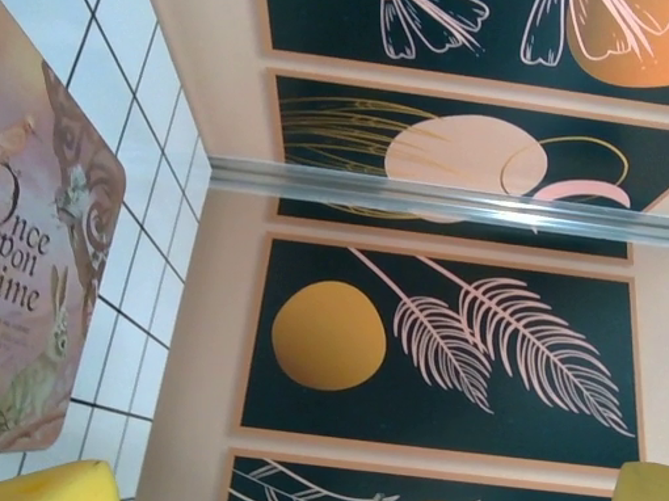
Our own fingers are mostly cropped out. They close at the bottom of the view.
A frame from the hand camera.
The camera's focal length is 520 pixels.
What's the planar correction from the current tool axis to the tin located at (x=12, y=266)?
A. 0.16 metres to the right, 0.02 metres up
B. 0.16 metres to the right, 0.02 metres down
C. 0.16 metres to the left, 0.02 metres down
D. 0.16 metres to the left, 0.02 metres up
C.

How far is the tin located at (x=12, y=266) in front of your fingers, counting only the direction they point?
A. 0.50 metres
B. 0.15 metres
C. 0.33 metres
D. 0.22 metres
B.

